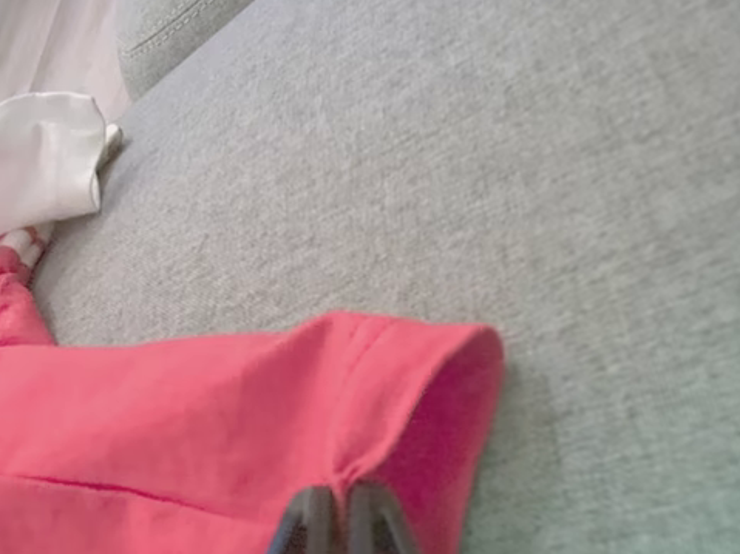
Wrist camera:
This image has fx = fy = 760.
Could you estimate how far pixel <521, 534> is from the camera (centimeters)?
10.0 centimetres
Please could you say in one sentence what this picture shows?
It shows a close view of a dark gripper at a pinkish-red piece of cloth lying on a grey woven surface, with a white cloth off to the left.
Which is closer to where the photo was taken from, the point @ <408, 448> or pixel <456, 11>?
The point @ <408, 448>
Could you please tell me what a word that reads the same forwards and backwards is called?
A palindrome.
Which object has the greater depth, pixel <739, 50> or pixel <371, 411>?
Pixel <739, 50>
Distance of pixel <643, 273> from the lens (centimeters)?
11.3 centimetres
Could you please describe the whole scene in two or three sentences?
A pinkish-red piece of fabric, which looks like a garment with an open, hemmed end, lies on a grey woven surface that looks like upholstery. The tips of a dark gripper are touching or close to the fabric at the bottom of the view. At the left there is a white piece of cloth along with more pinkish-red fabric, and a pale floor shows in the top left corner.
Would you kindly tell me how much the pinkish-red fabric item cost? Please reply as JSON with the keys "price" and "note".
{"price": null, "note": "The price can't be told from the photo."}
